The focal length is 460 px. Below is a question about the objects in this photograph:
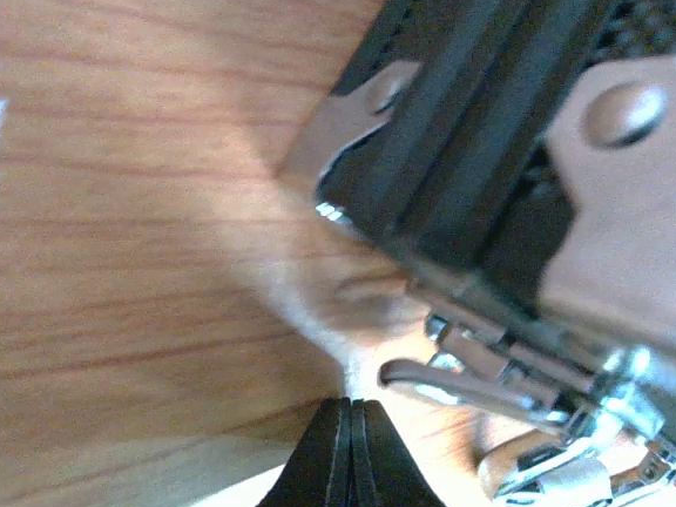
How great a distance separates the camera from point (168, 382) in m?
0.072

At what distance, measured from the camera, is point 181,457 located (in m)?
0.077

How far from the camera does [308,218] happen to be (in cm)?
7.8

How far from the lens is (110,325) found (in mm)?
65

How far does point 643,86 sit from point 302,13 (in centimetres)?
4.9

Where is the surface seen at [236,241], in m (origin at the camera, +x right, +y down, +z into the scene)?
(-0.016, -0.002, 0.072)

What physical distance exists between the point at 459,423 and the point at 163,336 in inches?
3.39

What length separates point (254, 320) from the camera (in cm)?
7.8

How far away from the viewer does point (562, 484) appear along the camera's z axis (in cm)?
15.1

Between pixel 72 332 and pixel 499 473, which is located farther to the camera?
pixel 499 473

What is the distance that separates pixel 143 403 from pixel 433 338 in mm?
51

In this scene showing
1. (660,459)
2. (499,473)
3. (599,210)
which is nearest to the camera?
(599,210)

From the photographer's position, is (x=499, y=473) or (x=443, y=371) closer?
(x=443, y=371)

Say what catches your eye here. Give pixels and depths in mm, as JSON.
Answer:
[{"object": "silver clasp", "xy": [641, 200], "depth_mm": 32}]

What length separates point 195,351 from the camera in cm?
7.3

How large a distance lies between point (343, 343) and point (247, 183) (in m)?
0.038

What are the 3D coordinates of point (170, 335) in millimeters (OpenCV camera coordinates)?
(-25, 12, 70)

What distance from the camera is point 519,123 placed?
1.66 inches
